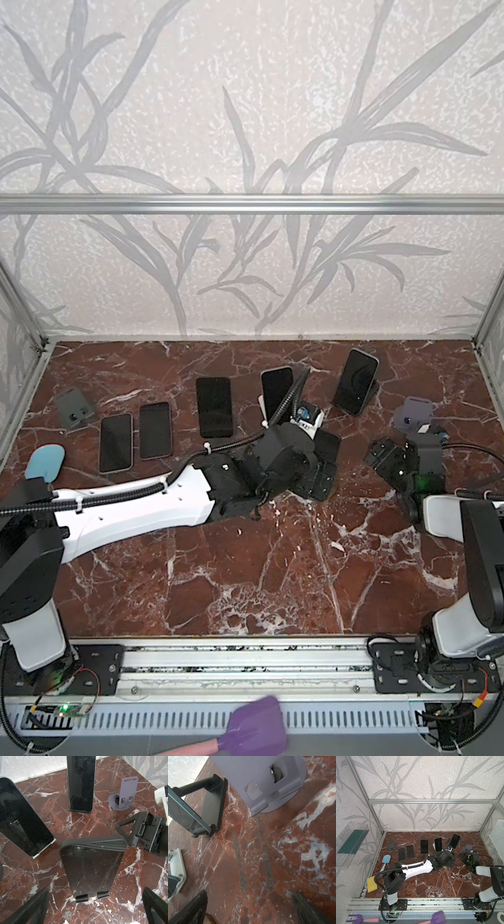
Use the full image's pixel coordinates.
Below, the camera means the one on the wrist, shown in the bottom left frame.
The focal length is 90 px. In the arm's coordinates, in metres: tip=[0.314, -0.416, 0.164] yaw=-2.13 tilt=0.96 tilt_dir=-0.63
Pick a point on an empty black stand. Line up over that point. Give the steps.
Empty black stand: at (91, 869)
Spot straight below the gripper: (90, 894)
Error right in the image: about -0.003 m
Error up in the image: about 0.027 m
Image right, in the arm's axes = (cos(yaw), sin(yaw)) = (cos(-2.13), sin(-2.13)) = (-0.531, -0.848)
Image up, in the arm's axes = (-sin(yaw), cos(yaw)) = (0.848, -0.531)
Move = error right * image right + error up * image up = -0.003 * (-0.531, -0.848) + 0.027 * (0.848, -0.531) = (0.024, -0.012) m
New position = tip + move = (0.314, -0.416) + (0.024, -0.012) = (0.338, -0.428) m
Distance to move = sqrt(0.024^2 + (-0.012)^2) = 0.027 m
Lined up before the move (within 0.02 m)? 0.027 >= 0.02, so no
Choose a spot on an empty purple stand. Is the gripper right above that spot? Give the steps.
Empty purple stand: at (126, 795)
Spot straight below the gripper: (90, 894)
Error right in the image: about 0.112 m
Error up in the image: about 0.261 m
Image right, in the arm's axes = (cos(yaw), sin(yaw)) = (cos(-2.13), sin(-2.13)) = (-0.531, -0.848)
Image up, in the arm's axes = (-sin(yaw), cos(yaw)) = (0.848, -0.531)
Move = error right * image right + error up * image up = 0.112 * (-0.531, -0.848) + 0.261 * (0.848, -0.531) = (0.162, -0.234) m
New position = tip + move = (0.314, -0.416) + (0.162, -0.234) = (0.476, -0.650) m
Distance to move = sqrt(0.162^2 + (-0.234)^2) = 0.285 m
Lined up (within 0.02 m)? 0.285 >= 0.02, so no
